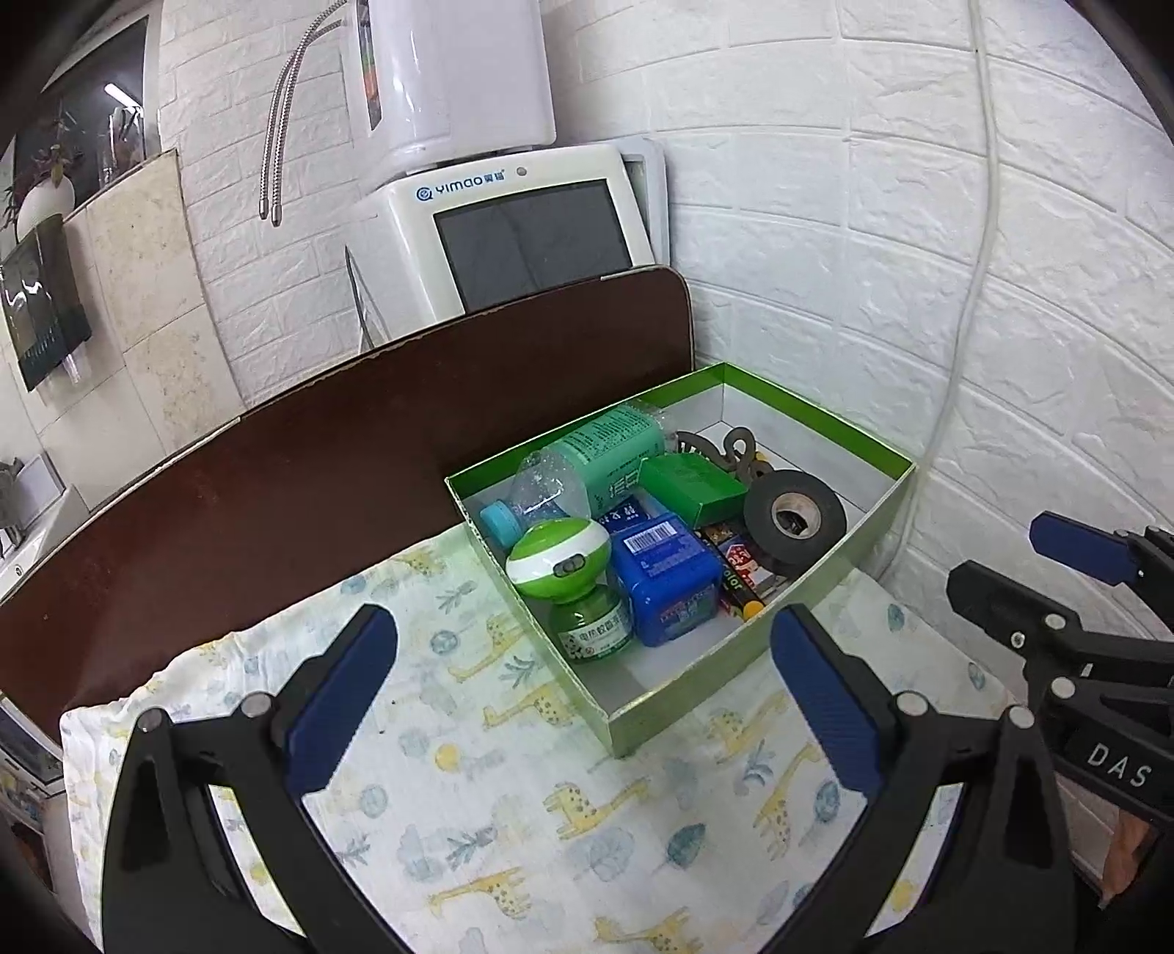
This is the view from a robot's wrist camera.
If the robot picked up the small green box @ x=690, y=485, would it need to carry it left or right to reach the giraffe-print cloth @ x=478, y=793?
left
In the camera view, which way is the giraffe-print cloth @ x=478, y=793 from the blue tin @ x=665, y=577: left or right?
left
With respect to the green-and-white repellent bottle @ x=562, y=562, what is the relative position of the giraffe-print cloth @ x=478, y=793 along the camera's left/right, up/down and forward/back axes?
47 mm left, 130 mm down, 21 mm back
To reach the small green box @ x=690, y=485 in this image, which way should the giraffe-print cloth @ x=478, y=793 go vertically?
up
